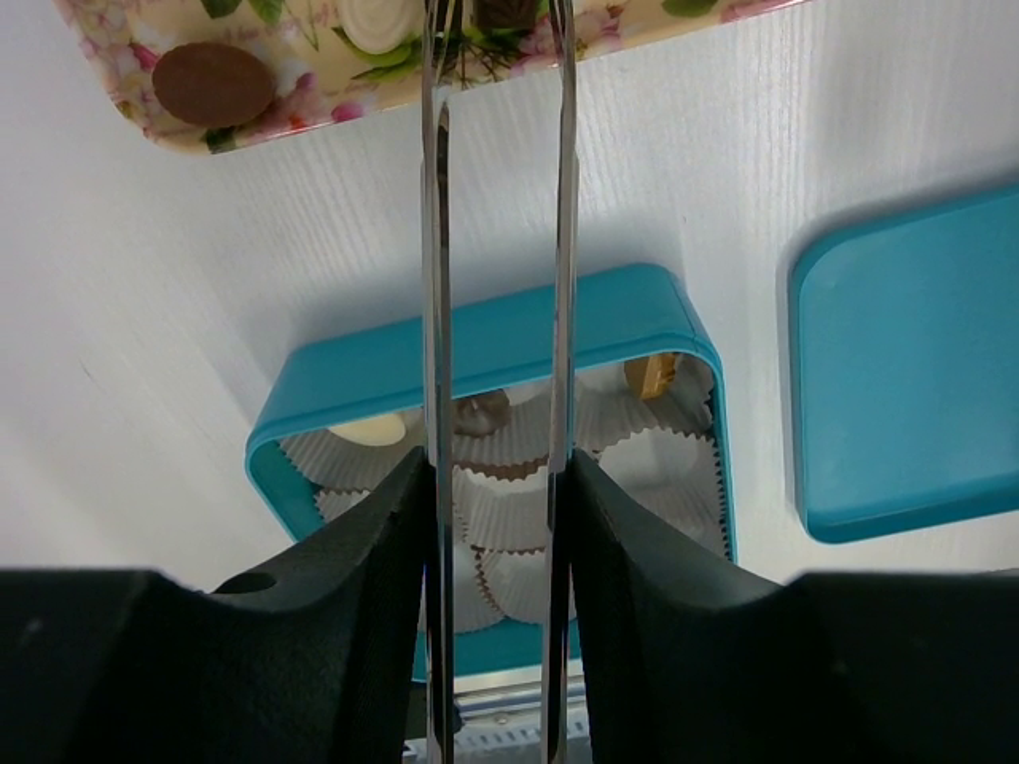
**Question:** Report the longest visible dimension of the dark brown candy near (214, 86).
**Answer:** 0.037m

